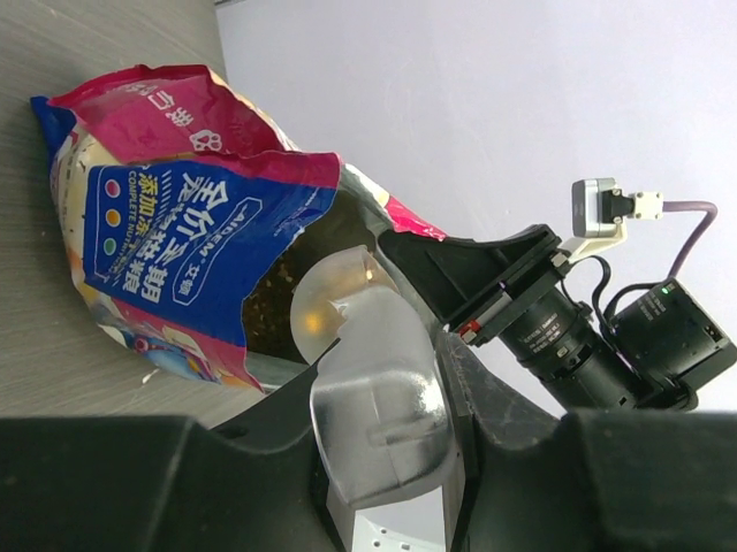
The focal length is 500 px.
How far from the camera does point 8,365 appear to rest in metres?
0.377

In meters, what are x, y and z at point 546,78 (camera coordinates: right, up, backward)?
(0.267, 0.296, -0.725)

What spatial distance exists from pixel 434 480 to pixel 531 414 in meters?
0.022

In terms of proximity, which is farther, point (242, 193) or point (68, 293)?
point (68, 293)

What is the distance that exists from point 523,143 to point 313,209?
1.872 feet

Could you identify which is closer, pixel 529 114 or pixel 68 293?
pixel 68 293

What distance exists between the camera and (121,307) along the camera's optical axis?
1.046 feet

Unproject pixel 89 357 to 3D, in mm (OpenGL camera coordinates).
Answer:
(-240, -70, -446)

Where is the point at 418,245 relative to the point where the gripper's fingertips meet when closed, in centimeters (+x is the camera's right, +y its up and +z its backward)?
(2.6, 3.9, -18.6)

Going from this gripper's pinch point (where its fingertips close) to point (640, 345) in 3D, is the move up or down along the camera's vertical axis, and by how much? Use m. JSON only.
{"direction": "down", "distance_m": 0.029}

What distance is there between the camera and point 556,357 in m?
0.341

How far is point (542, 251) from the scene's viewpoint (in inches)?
12.98

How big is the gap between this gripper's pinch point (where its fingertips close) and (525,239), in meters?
0.213

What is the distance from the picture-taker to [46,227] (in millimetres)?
429

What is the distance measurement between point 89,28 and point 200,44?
0.232m

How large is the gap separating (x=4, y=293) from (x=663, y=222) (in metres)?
0.748

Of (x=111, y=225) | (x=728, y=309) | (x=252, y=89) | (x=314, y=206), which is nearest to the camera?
(x=314, y=206)

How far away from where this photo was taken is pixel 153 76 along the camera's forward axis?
1.475 feet

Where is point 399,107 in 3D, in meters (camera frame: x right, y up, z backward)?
(0.049, 0.265, -0.781)

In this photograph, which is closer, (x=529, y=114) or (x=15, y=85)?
(x=15, y=85)

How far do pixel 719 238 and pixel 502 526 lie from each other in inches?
30.79

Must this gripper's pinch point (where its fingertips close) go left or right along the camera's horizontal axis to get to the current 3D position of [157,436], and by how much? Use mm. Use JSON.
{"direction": "left", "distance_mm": 23}

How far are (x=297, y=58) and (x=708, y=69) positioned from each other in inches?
24.40

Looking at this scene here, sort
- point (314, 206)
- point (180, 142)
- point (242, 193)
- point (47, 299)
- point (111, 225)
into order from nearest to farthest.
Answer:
point (314, 206), point (242, 193), point (111, 225), point (180, 142), point (47, 299)

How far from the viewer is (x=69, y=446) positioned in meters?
0.034

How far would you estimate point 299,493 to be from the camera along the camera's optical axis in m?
0.064

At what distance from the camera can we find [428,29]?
30.14 inches
